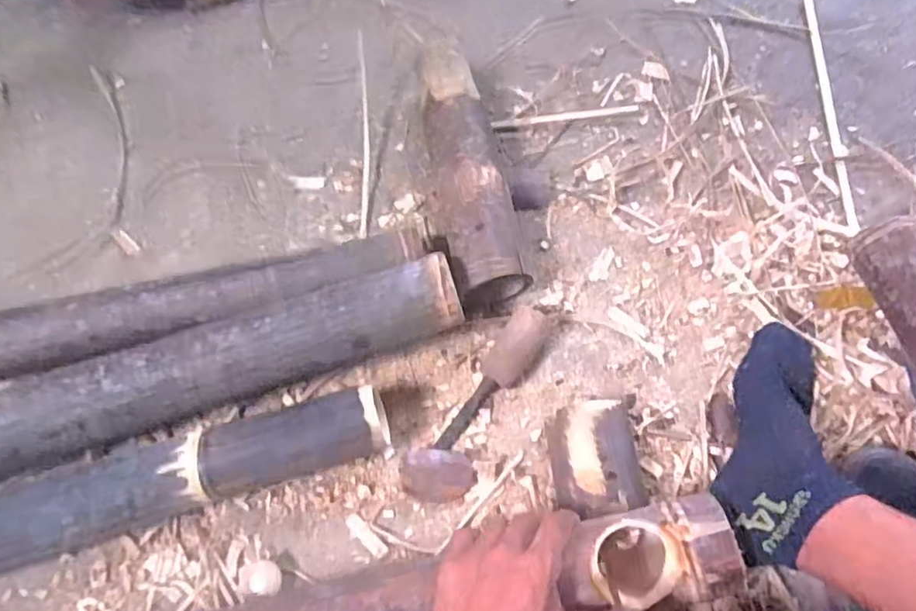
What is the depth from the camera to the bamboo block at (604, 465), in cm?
56.7
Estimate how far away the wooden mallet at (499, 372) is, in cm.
58.9
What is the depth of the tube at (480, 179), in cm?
67.9
